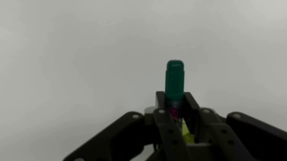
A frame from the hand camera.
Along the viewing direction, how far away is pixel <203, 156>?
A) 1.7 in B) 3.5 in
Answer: B
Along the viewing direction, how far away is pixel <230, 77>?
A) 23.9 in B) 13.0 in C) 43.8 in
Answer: B
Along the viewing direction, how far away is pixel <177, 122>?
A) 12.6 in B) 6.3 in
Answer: B
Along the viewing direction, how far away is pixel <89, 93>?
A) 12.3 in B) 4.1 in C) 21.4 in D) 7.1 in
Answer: A
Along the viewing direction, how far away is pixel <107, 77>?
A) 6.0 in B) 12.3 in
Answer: B
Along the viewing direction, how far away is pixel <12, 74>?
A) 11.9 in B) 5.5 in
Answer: A
